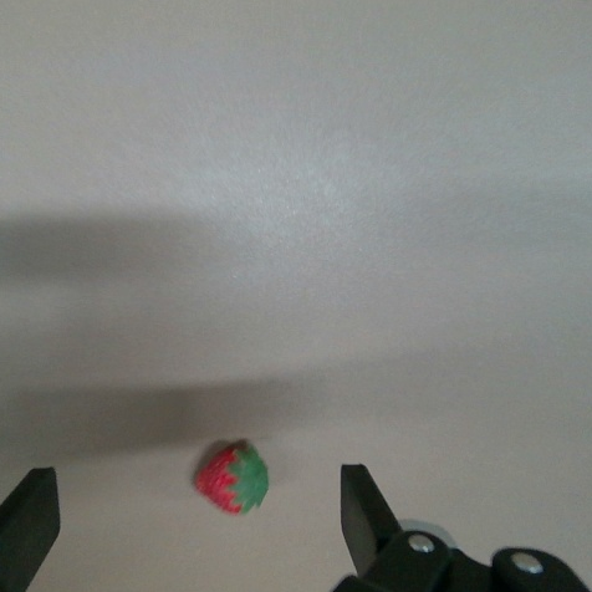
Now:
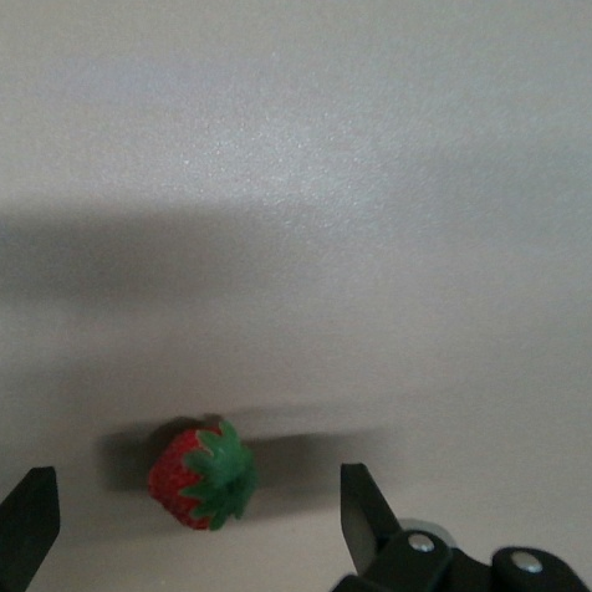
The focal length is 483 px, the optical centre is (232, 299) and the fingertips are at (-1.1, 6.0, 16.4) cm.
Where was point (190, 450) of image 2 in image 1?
[229, 464]
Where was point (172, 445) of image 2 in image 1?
[215, 462]
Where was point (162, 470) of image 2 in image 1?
[208, 475]
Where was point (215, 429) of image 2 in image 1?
[243, 449]
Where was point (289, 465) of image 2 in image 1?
[297, 462]
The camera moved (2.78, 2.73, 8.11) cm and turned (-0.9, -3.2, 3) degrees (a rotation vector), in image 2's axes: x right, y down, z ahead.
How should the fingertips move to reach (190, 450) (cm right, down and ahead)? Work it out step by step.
In image 1: (229, 464)
Lens distortion: small
With the camera's turn undone = (229, 464) rotated by (0.9, 3.2, -3) degrees = (264, 455)
Parallax in x = 264 − 190 = 74 px
Pixels from centre = 264 − 232 = 32 px
Depth = (focal length × move right − pixels from centre × move ahead) / parallax = (483 × 2.78 − 32 × 8.11) / 74 = (1342.74 − 259.52) / 74 = 1083.22 / 74 = 14.6 cm
Right of the camera = (x − centre x) × depth / focal length = (190 − 232) × 14.6 / 483 = -1.3 cm
Down from the camera = (y − centre y) × depth / focal length = (450 − 299) × 14.6 / 483 = 4.6 cm
Offset = (right, down, depth) − fingertips = (-1.3, 4.6, 14.6) − (-1.1, 6.0, 16.4) = (-0.2, -1.4, -1.8) cm
Would closing now pinch that exact spot? maybe
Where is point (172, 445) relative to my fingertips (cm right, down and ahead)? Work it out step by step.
In image 1: (215, 462)
Lens distortion: small
With the camera's turn undone = (215, 462) rotated by (0.9, 3.2, -3) degrees = (250, 454)
Parallax in x = 250 − 172 = 78 px
Pixels from centre = 250 − 232 = 18 px
Depth = (focal length × move right − pixels from centre × move ahead) / parallax = (483 × 2.78 − 18 × 8.11) / 78 = (1342.74 − 145.98) / 78 = 1196.76 / 78 = 15.3 cm
Right of the camera = (x − centre x) × depth / focal length = (172 − 232) × 15.3 / 483 = -1.9 cm
Down from the camera = (y − centre y) × depth / focal length = (445 − 299) × 15.3 / 483 = 4.6 cm
Offset = (right, down, depth) − fingertips = (-1.9, 4.6, 15.3) − (-1.1, 6.0, 16.4) = (-0.8, -1.4, -1.1) cm
Would closing now pinch that exact spot? maybe
